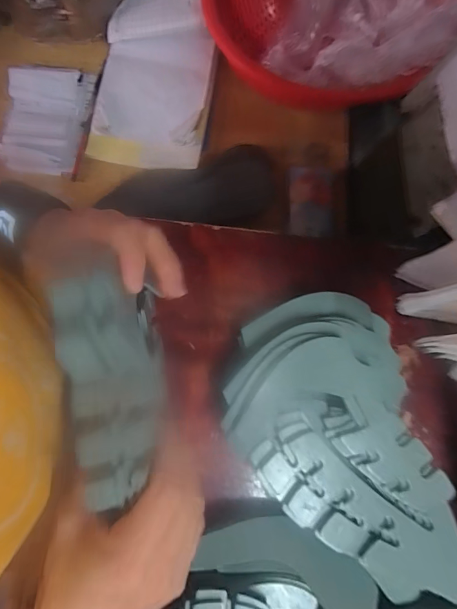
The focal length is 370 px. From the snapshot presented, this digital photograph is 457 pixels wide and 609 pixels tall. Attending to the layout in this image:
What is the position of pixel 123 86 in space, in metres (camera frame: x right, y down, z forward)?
(-0.187, -0.393, 0.578)

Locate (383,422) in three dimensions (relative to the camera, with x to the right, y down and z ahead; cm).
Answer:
(11.5, 8.5, 35.0)

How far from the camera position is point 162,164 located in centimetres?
60.3

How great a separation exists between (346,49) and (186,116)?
0.862ft

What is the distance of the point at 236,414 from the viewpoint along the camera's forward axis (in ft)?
1.109

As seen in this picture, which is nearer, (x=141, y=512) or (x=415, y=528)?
(x=141, y=512)

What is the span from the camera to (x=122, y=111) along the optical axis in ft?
1.912

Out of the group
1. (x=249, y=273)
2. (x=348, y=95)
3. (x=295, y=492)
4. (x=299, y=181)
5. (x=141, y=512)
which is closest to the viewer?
(x=141, y=512)

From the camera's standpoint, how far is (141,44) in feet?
1.909

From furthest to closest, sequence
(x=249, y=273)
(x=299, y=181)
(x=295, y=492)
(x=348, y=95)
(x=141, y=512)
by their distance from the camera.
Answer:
(x=299, y=181)
(x=348, y=95)
(x=249, y=273)
(x=295, y=492)
(x=141, y=512)

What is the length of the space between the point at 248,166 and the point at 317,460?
1.392 feet

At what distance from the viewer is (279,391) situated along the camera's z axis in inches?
13.50

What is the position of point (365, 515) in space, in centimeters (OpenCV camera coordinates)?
(9.4, 14.9, 34.1)

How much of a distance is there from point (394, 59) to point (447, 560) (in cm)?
55.8

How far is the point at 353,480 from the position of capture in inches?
13.47

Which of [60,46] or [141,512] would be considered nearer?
[141,512]

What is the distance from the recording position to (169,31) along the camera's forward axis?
57.2 centimetres

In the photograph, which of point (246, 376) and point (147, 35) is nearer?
point (246, 376)

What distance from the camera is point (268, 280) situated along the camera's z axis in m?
0.393

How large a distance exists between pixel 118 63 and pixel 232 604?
72.4cm

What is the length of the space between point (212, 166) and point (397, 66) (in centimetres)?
29.7

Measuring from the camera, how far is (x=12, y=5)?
0.496 metres

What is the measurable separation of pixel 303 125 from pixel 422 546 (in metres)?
0.583
